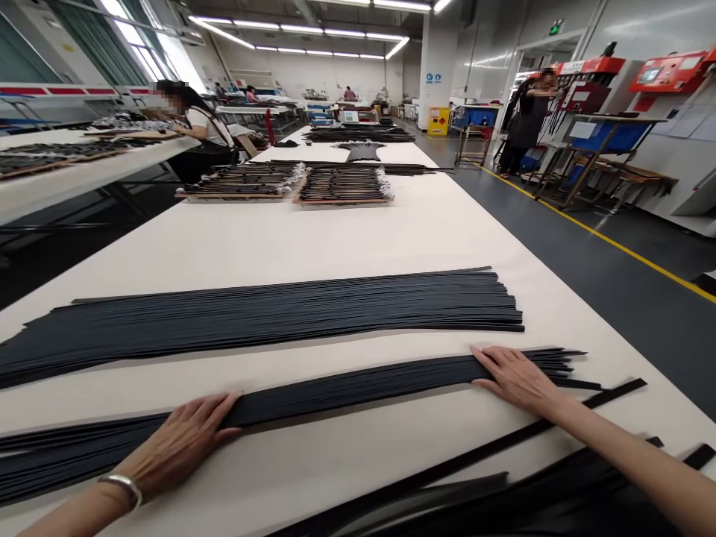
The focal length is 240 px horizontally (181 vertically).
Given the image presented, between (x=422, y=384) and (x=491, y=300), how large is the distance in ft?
0.930

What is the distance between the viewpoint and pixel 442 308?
51.8 centimetres

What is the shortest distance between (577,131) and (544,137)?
46.67 inches

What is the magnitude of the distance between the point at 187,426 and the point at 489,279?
0.634 m

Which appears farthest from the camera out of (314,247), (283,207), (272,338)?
(283,207)

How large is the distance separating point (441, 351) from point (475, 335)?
0.083 m

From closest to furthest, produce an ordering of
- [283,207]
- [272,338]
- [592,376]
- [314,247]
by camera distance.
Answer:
[592,376], [272,338], [314,247], [283,207]

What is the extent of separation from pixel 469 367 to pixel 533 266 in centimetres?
44.0

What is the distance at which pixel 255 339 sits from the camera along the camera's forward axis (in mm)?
541

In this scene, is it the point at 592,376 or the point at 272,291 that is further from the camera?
the point at 272,291

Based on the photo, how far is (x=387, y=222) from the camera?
86.4cm

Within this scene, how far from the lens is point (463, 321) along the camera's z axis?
0.473 m

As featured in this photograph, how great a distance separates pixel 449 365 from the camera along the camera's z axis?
40.0 cm

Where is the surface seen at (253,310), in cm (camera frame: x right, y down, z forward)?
(-20.5, 11.7, 56.6)

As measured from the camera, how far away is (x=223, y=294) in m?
0.581

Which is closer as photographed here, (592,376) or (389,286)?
(592,376)

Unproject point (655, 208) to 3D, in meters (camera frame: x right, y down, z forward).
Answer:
(3.220, -0.884, 1.898)

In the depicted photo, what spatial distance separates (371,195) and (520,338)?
90.9cm

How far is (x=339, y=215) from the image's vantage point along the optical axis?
0.936m

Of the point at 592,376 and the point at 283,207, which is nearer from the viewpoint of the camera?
the point at 592,376

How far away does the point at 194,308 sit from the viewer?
0.571m

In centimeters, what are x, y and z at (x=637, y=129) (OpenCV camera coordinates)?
(251.3, -169.6, 161.3)

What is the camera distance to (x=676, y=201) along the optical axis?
1.707 m
